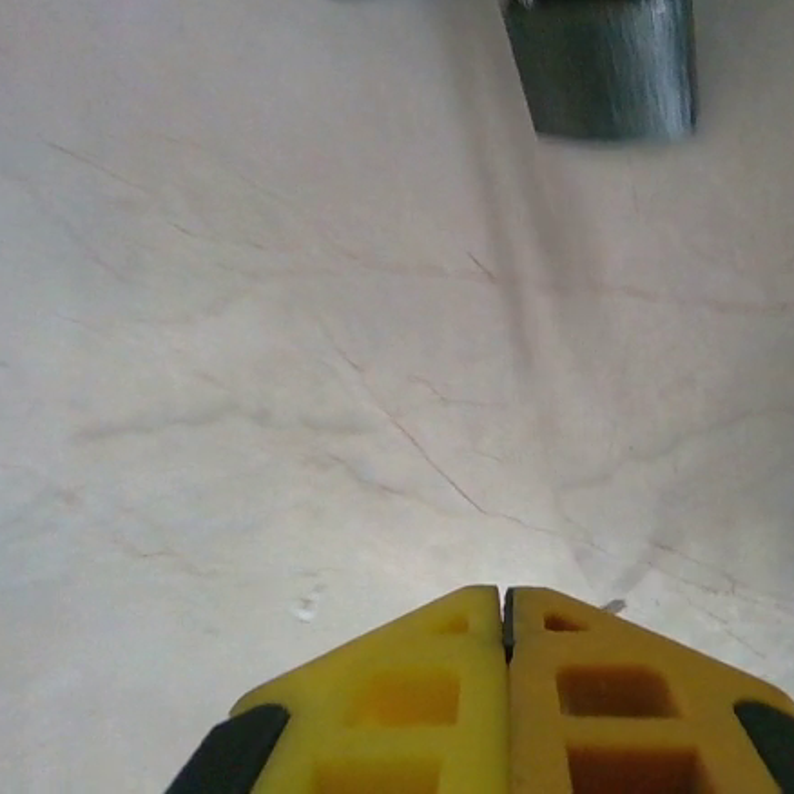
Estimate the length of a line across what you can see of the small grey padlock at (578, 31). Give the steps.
Actual size ~ 3.2 cm
Opposite edges: (509, 33), (693, 29)
Size in pixels = sqrt((693 - 509)**2 + (33 - 29)**2) = 184 px
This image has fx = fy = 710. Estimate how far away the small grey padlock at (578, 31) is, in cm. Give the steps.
Distance = focal length * actual size / size in pixels = 710 * 3.2 / 184 = 12.3 cm
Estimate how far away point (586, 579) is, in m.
0.15
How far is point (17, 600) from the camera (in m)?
0.22
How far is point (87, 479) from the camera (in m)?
0.21
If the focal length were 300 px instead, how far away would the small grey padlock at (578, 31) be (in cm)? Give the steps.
Distance = focal length * actual size / size in pixels = 300 * 3.2 / 184 = 5.2 cm
